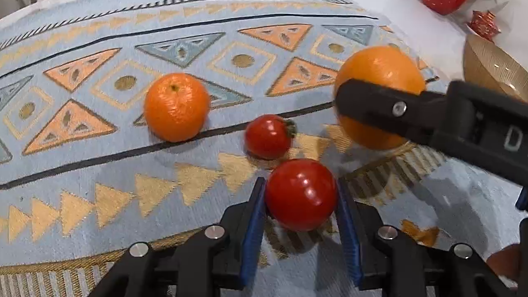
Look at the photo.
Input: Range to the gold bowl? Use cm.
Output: Roughly 22.8 centimeters.
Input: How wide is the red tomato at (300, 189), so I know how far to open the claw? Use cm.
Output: Maybe 3.1 centimeters.
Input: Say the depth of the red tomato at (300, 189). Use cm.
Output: It's 10.3 centimeters away.
